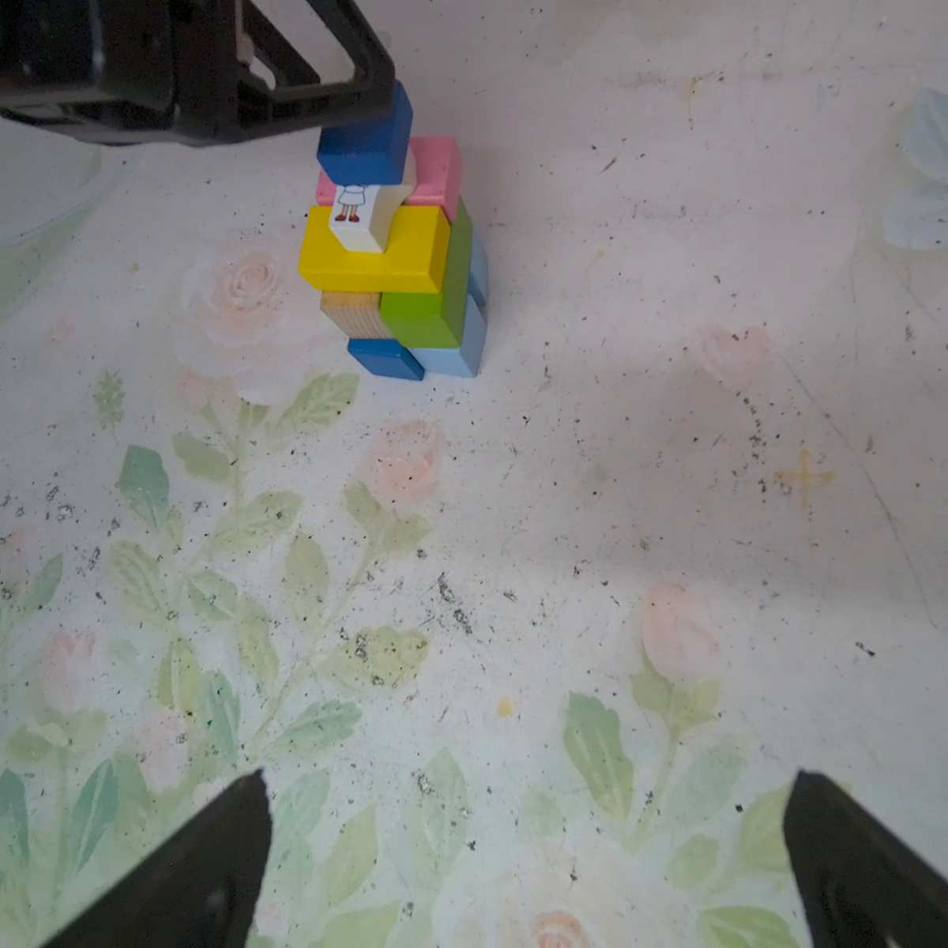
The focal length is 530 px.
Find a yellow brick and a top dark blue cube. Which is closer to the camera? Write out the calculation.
Yellow brick: at (409, 268), depth ≈ 21.7 cm
Top dark blue cube: at (362, 152), depth ≈ 19.6 cm
Comparison: 19.6 < 21.7
Closer to the camera: top dark blue cube
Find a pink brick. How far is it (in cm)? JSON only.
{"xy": [435, 149], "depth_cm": 22.5}
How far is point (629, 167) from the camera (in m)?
0.291
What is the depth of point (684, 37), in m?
0.299
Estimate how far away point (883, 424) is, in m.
0.245
